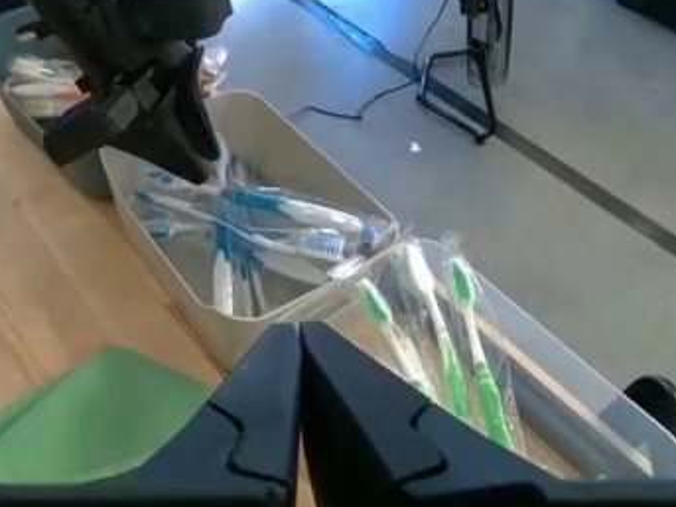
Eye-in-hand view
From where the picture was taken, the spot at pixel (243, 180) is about 52.0 cm away.
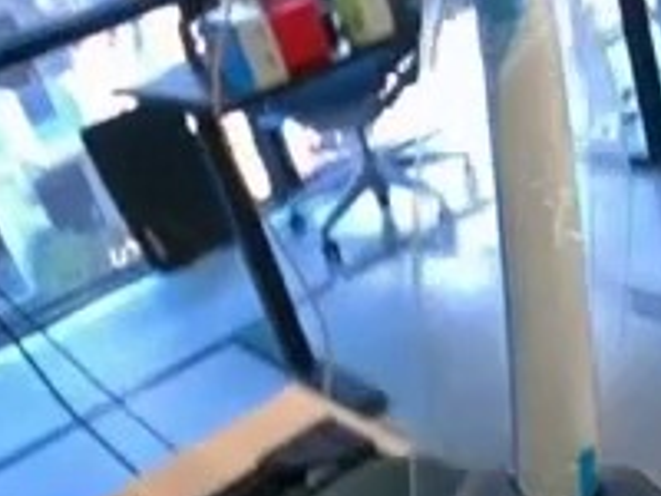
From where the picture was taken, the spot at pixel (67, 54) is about 367.1 cm away.
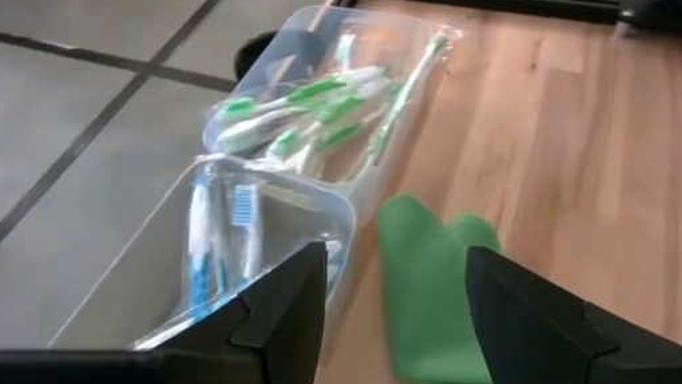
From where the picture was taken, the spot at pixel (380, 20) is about 40.9 cm away.
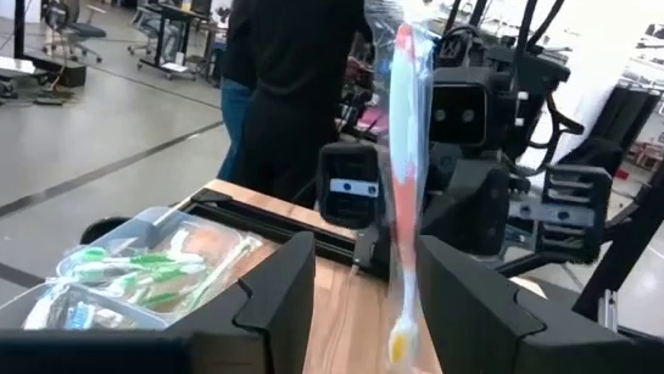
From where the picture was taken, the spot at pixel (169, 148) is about 340.2 cm away.
